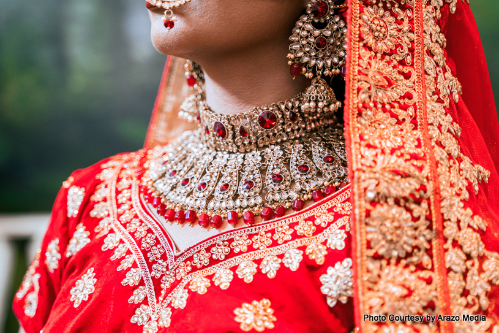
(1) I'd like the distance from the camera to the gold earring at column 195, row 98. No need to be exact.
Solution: 52 centimeters
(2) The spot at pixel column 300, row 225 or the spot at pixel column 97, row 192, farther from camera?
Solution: the spot at pixel column 97, row 192
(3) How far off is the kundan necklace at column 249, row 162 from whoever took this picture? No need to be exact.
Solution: 46 centimeters
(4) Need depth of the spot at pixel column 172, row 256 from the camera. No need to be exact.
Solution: 43 centimeters
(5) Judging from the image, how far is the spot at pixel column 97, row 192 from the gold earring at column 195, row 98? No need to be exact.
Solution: 13 centimeters
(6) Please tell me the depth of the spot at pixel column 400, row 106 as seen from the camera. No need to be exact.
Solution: 38 centimeters
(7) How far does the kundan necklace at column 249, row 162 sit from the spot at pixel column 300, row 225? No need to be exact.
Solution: 8 centimeters
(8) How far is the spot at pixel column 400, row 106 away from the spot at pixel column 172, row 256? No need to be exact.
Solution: 21 centimeters
